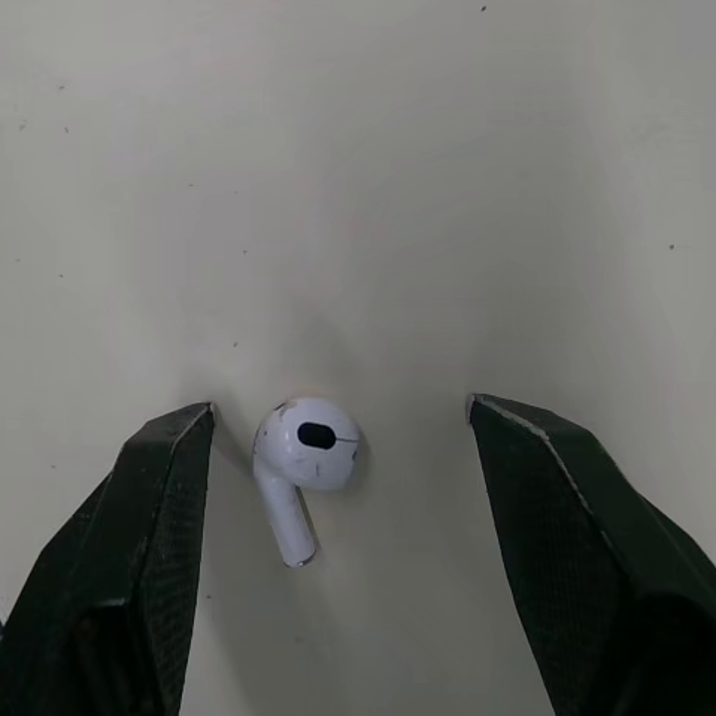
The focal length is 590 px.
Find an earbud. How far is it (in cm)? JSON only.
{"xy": [306, 440], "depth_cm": 9.9}
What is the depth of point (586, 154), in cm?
9.5
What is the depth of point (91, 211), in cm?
9.7
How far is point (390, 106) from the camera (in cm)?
9.3
